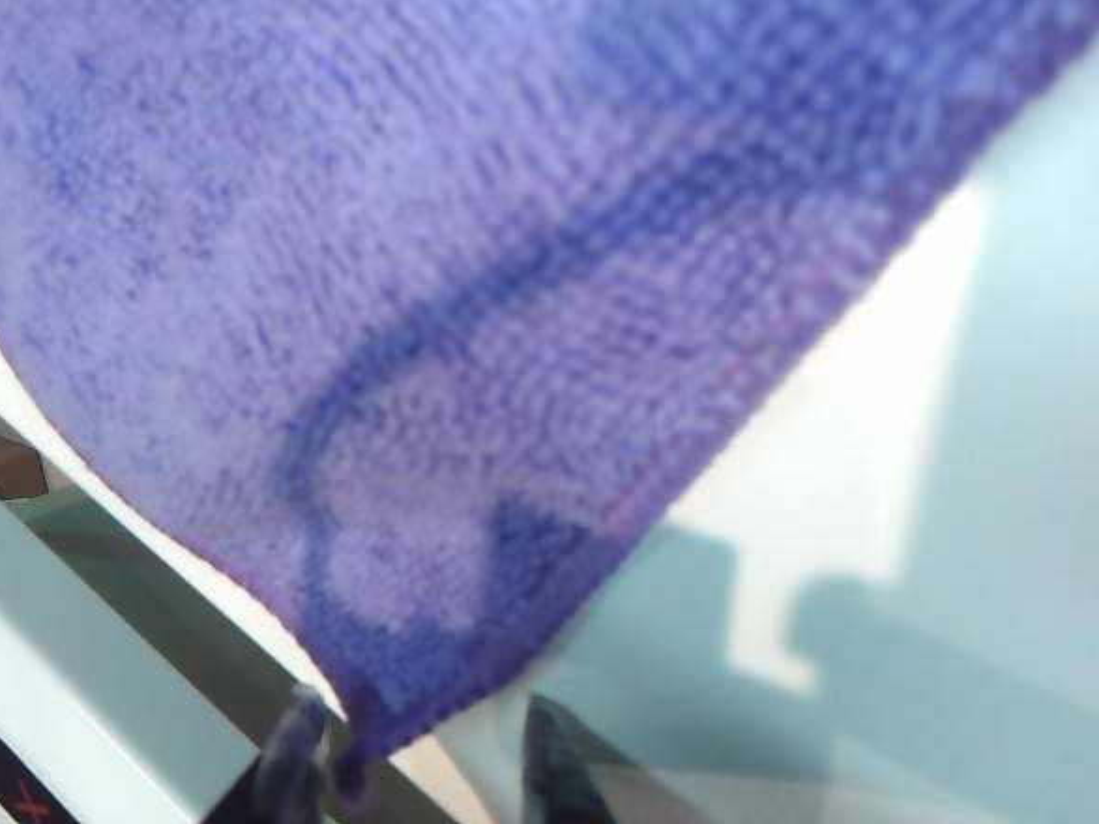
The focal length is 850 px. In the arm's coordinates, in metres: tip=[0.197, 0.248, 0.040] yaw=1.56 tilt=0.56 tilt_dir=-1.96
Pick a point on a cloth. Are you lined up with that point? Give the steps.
Cloth: at (322, 291)
Going straight down, the gripper lands at: (450, 683)
Gap right in the image: about -0.013 m
Gap up in the image: about 0.045 m
Image right, in the arm's axes = (cos(yaw), sin(yaw)) = (cos(1.56), sin(1.56)) = (0.011, 1.000)
Image up, in the arm's axes = (-sin(yaw), cos(yaw)) = (-1.000, 0.011)
Move = gap right * image right + gap up * image up = -0.013 * (0.011, 1.000) + 0.045 * (-1.000, 0.011) = (-0.045, -0.013) m
Target = tip + move = (0.197, 0.248) + (-0.045, -0.013) = (0.152, 0.235) m
Distance to move = sqrt((-0.045)^2 + (-0.013)^2) = 0.047 m
Lined up (within 0.02 m)? 0.047 >= 0.02, so no
